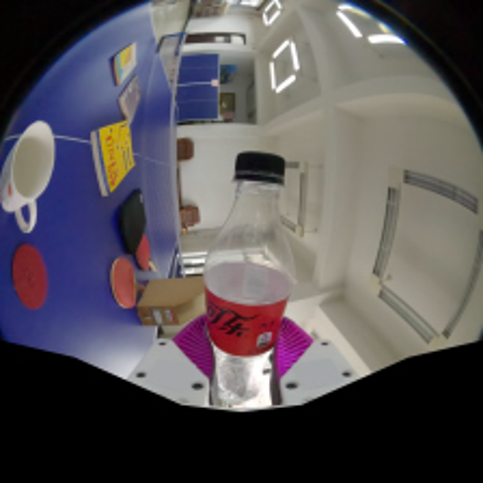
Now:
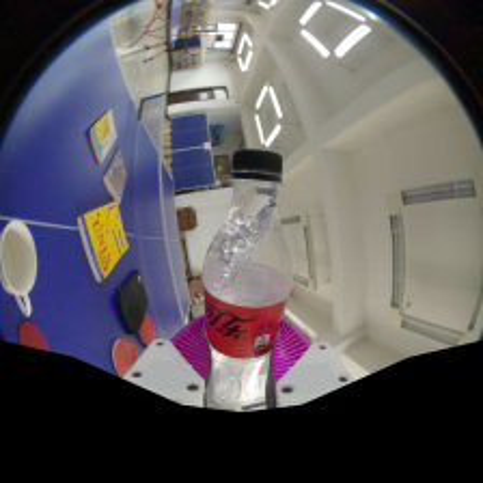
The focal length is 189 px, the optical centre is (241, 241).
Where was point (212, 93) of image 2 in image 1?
[229, 38]
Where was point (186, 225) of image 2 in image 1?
[182, 155]
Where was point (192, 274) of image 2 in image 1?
[183, 204]
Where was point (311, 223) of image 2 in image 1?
[309, 172]
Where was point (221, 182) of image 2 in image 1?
[223, 117]
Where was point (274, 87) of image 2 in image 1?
[296, 43]
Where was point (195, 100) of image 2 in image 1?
[210, 42]
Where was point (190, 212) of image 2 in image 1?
[188, 143]
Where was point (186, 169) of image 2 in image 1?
[190, 102]
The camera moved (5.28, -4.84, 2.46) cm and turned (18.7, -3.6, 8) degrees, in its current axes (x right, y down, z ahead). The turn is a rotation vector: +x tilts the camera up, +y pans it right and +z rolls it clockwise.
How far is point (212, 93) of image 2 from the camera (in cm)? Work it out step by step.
In image 1: (229, 38)
Lens distortion: too large to triangulate
Estimated depth ≈ 610.3 cm
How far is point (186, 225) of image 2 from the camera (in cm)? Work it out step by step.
In image 1: (182, 155)
Lens distortion: too large to triangulate
Estimated depth ≈ 562.3 cm
